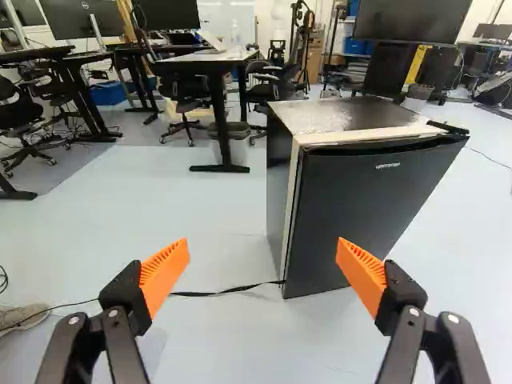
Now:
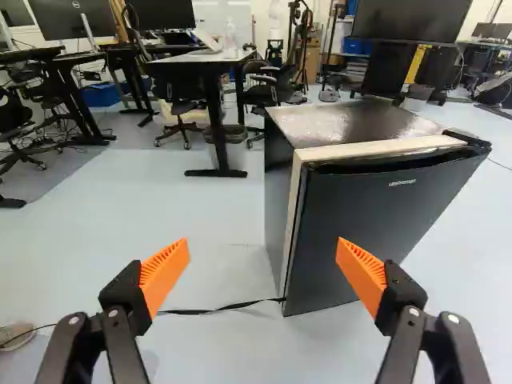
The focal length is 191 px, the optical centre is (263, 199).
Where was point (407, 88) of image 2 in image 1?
[407, 88]
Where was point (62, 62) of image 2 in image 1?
[72, 61]
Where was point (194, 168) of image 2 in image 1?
[198, 164]
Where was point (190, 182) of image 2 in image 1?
[194, 177]
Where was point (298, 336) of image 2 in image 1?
[297, 317]
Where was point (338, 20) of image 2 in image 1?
[339, 21]
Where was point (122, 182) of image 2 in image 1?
[128, 176]
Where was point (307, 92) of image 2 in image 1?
[309, 92]
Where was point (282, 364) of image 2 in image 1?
[281, 341]
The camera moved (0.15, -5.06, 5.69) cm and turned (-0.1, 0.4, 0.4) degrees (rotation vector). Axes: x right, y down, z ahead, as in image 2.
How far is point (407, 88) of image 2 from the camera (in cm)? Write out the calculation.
In image 1: (407, 88)
Lens distortion: small
With the camera's turn undone = (407, 88) rotated by (0.1, -0.4, -0.4) degrees = (404, 87)
Shift in x = 404 - 407 = -3 px, too small to triangulate
Estimated depth ≈ 360.0 cm
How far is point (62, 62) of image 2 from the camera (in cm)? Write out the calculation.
In image 1: (72, 61)
Lens distortion: too large to triangulate
Estimated depth ≈ 149.3 cm
